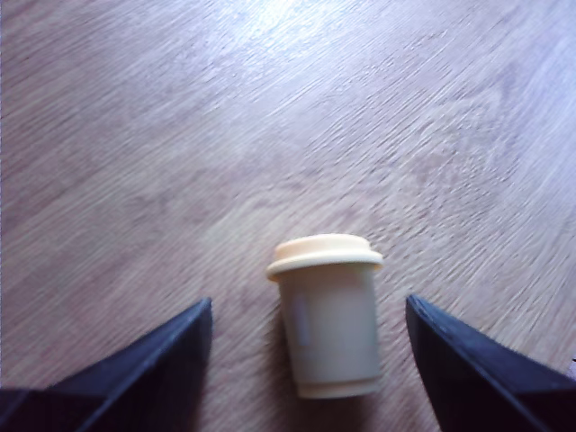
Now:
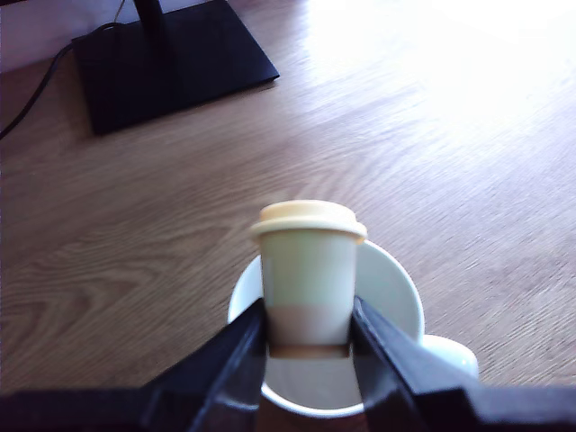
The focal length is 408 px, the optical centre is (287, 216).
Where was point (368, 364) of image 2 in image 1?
on the gripper
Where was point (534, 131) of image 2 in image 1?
out of view
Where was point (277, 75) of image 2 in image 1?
out of view
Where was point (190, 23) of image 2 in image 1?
out of view
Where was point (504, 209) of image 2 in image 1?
[177, 95]
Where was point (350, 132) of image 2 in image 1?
out of view
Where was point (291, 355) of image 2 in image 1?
moved
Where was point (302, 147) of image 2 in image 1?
out of view
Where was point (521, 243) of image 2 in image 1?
[197, 146]
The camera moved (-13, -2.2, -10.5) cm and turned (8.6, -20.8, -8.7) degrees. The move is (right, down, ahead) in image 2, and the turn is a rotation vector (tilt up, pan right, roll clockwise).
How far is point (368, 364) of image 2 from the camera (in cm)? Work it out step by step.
Same point in image 1: it moves with the camera, so can't triangulate
Depth by eye ≈ 10.3 cm
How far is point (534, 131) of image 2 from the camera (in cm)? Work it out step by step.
Same point in image 1: out of view, so can't triangulate
Depth by eye ≈ 34.3 cm
